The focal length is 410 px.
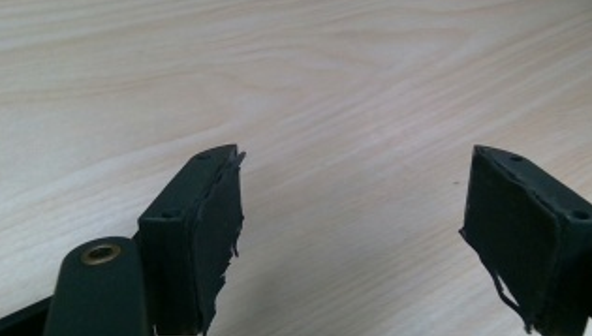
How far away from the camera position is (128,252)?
6.9cm

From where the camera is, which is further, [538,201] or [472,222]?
[472,222]

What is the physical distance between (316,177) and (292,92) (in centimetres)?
3.9

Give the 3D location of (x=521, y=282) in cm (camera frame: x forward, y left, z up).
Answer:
(7.7, -4.4, -2.2)

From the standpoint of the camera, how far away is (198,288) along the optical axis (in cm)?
7.4

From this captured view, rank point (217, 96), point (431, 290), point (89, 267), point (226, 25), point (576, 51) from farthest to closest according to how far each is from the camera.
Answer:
point (576, 51), point (226, 25), point (217, 96), point (431, 290), point (89, 267)

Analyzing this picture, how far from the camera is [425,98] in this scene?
0.169 m

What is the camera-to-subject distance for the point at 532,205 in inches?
2.86

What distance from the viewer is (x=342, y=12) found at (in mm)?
191

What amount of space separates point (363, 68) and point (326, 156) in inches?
1.96

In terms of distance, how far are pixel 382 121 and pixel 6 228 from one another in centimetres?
12.9

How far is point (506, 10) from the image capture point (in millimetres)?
209

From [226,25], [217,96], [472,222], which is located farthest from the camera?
[226,25]

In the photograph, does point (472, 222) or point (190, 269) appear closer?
point (190, 269)

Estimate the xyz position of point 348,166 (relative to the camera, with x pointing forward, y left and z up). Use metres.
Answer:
(0.148, -0.019, 0.001)

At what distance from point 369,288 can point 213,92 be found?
0.091 metres

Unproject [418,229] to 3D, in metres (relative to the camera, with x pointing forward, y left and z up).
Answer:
(0.138, -0.042, -0.021)

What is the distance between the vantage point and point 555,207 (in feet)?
0.224

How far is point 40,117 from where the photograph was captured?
14.4cm

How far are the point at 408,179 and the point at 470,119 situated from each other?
4.4cm

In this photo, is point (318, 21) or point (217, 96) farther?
point (318, 21)

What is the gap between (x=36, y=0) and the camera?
0.172 metres
